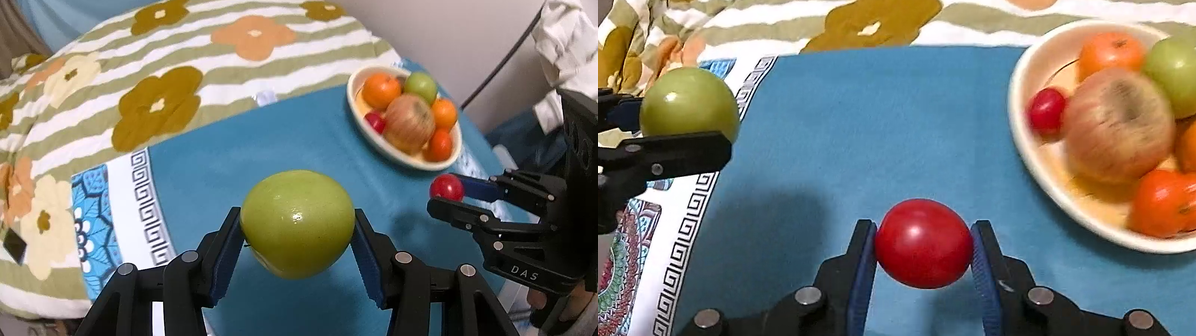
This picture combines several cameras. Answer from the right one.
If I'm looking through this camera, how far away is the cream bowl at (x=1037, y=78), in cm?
24.5cm
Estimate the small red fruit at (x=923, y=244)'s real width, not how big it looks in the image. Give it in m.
0.033m
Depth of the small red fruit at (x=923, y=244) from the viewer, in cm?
10.3cm
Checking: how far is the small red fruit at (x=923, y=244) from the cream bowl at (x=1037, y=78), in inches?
7.3in
